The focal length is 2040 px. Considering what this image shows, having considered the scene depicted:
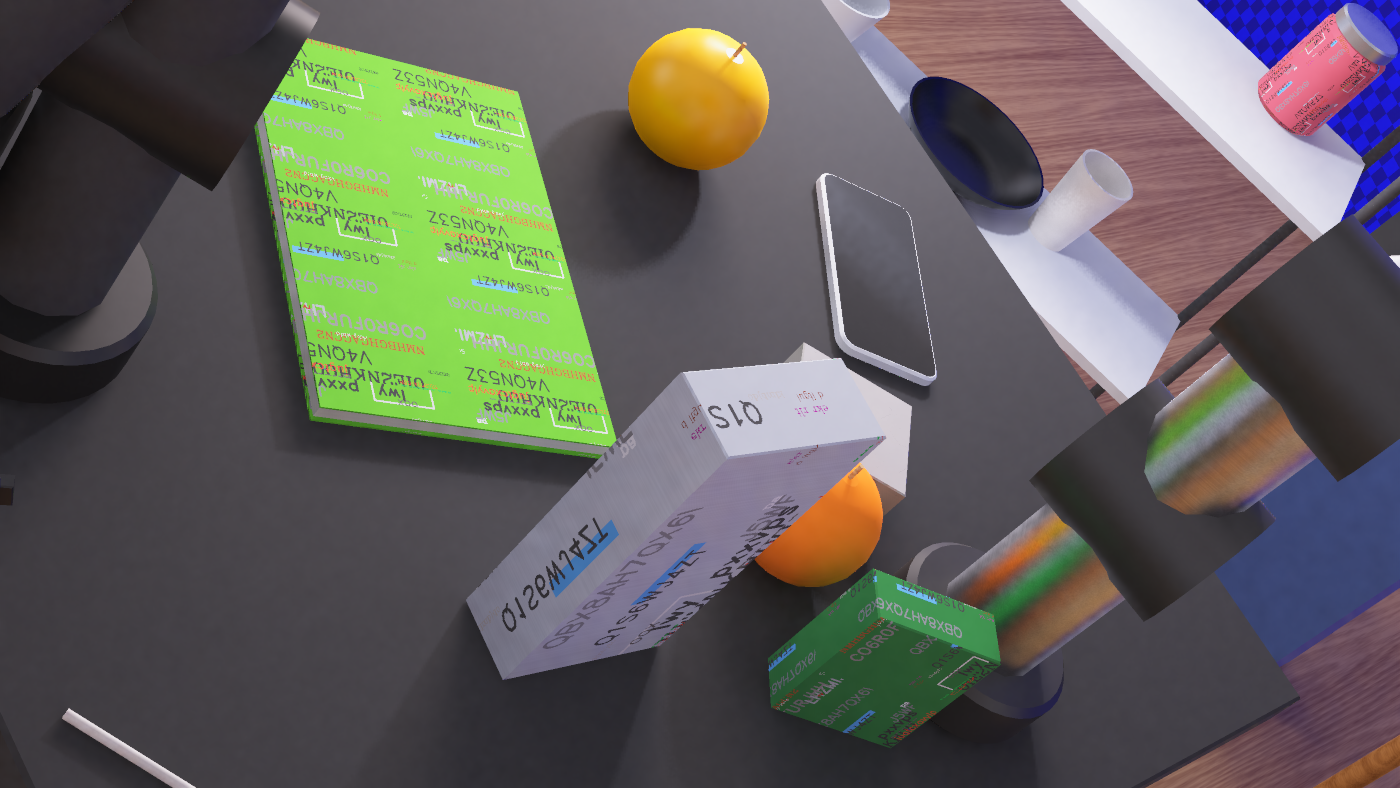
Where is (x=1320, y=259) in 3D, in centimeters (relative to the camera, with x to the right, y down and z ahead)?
(26.1, -5.6, 85.5)

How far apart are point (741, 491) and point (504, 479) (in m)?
0.180

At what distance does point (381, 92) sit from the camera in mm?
1061

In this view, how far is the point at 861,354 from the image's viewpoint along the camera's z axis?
3.861ft

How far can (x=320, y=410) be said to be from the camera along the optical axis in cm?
91.5

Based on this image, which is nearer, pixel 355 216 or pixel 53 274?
pixel 53 274

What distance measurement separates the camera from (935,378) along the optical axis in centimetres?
120.3

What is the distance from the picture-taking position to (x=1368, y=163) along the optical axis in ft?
6.544

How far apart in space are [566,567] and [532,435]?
0.442 feet

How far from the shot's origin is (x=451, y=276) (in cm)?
100.8

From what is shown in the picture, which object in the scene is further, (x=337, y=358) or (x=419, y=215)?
(x=419, y=215)

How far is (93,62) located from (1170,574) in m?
0.522

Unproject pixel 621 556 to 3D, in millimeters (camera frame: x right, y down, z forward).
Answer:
(-32, 66, 828)

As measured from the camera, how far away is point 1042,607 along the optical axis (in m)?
0.994

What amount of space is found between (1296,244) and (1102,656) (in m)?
2.746

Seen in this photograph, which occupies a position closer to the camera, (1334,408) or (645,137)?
(1334,408)

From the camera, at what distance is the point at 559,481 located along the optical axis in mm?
983
